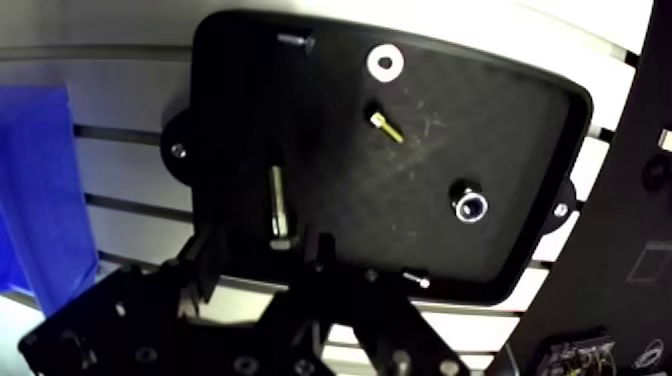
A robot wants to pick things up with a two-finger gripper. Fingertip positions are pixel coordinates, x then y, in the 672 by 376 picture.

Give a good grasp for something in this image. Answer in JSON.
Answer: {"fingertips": [[357, 144], [408, 107]]}

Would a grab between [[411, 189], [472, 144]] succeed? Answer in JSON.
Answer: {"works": false, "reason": "misses"}

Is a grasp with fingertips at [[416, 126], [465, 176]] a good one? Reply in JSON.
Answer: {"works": false, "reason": "misses"}

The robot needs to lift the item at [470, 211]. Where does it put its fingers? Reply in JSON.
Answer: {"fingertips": [[435, 214], [497, 183]]}

